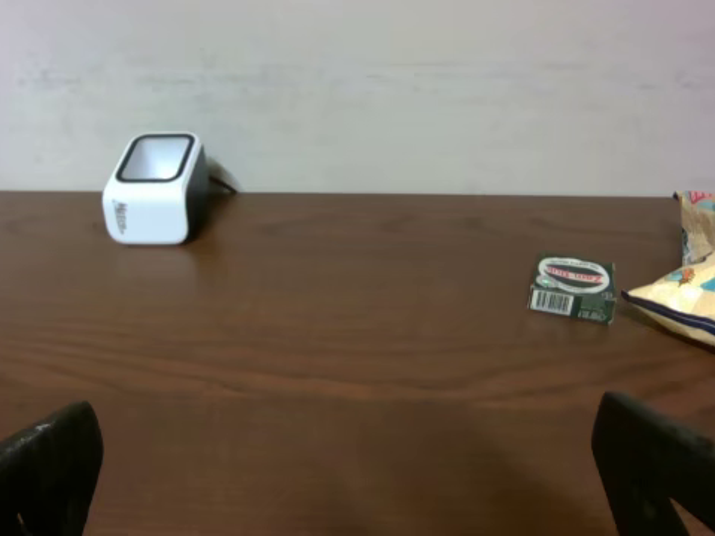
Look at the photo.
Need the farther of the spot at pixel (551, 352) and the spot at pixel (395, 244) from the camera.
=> the spot at pixel (395, 244)
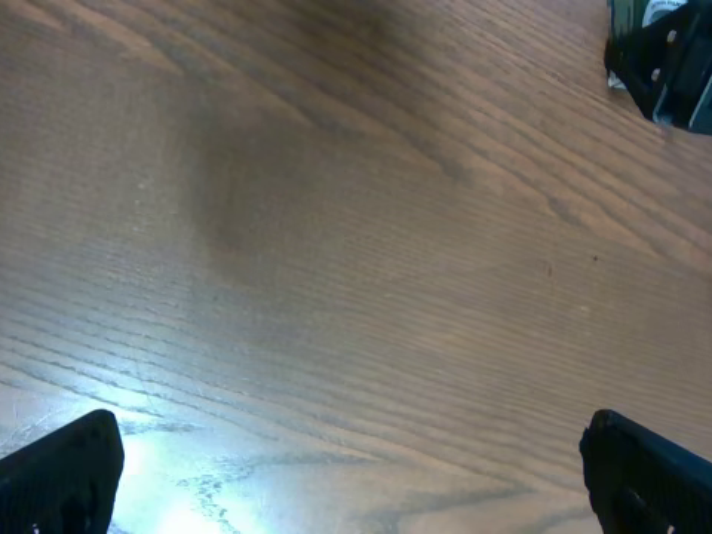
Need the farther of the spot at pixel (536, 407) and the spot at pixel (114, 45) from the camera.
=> the spot at pixel (536, 407)
